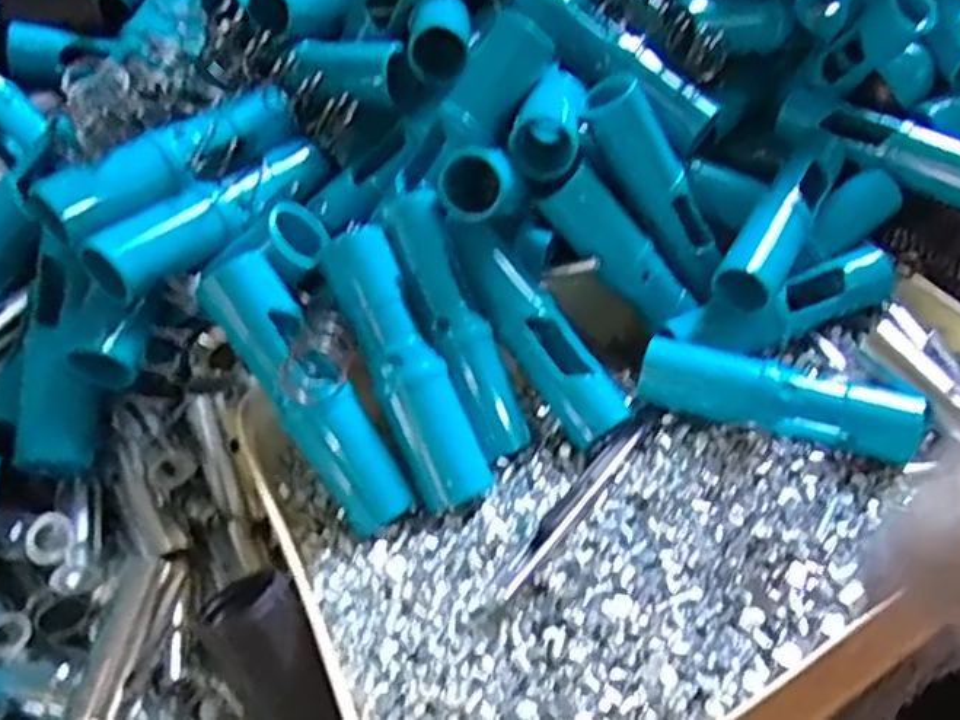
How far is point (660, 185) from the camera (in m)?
0.397
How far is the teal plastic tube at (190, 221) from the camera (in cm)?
37.5
